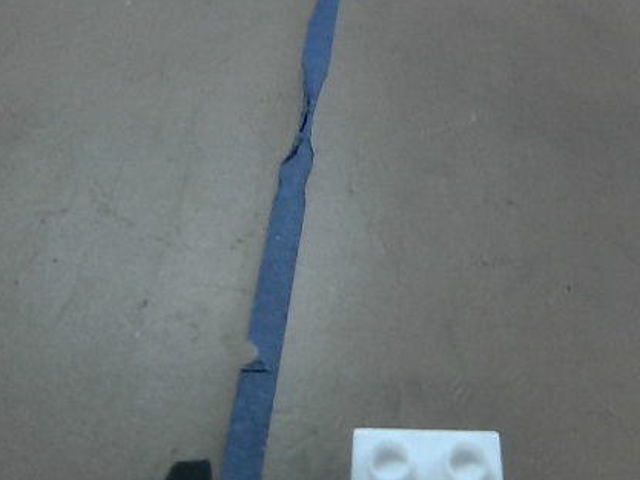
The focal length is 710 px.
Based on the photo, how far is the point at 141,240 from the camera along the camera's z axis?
21.4cm

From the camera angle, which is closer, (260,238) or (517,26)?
(260,238)

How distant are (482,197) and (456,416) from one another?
6.9 centimetres

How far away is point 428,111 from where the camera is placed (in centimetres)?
23.3

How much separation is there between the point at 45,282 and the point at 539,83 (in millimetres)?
168

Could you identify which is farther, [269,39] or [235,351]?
[269,39]

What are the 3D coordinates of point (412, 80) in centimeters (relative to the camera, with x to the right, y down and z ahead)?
(3.2, -5.5, 24.2)

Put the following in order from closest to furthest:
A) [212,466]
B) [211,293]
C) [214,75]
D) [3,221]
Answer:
[212,466]
[211,293]
[3,221]
[214,75]

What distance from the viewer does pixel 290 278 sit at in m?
0.203

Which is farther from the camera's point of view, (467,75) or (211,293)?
(467,75)

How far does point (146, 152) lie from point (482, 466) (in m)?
0.146

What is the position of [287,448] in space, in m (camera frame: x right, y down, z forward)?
(-0.008, 0.051, 0.176)

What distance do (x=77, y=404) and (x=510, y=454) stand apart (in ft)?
0.358

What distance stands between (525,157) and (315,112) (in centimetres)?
7.1

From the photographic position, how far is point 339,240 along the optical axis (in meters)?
0.208

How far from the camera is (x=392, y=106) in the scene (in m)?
0.236

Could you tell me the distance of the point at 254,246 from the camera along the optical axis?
0.688ft

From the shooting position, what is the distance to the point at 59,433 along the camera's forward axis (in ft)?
0.603

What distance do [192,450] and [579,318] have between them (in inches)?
4.15

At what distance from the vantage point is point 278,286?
0.661 feet

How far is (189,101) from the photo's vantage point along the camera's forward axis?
24.4cm

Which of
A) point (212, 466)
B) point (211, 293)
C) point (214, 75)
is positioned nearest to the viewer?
point (212, 466)

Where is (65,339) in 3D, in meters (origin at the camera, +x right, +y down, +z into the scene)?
(-0.068, 0.027, 0.198)
